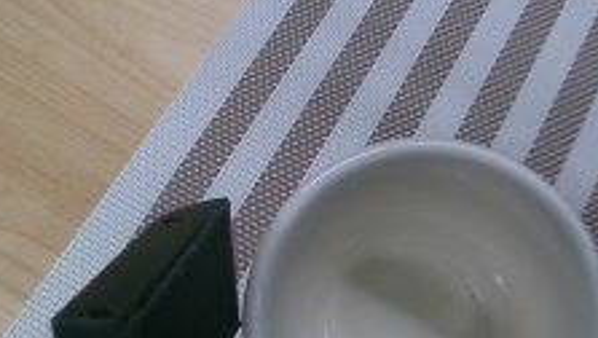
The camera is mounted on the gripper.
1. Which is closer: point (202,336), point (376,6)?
point (202,336)
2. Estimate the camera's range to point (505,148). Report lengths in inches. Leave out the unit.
6.9
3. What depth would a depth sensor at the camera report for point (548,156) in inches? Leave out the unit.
6.8
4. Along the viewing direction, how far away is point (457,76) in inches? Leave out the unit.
7.2
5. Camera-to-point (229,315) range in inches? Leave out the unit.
3.7
